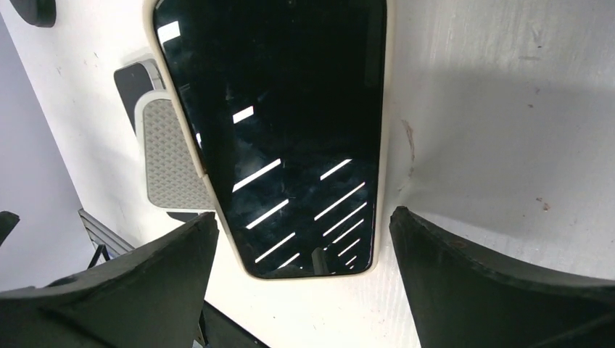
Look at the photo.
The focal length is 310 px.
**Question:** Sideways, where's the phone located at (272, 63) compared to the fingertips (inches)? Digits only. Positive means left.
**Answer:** 0.4

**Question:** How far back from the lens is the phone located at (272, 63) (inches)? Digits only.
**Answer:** 4.0

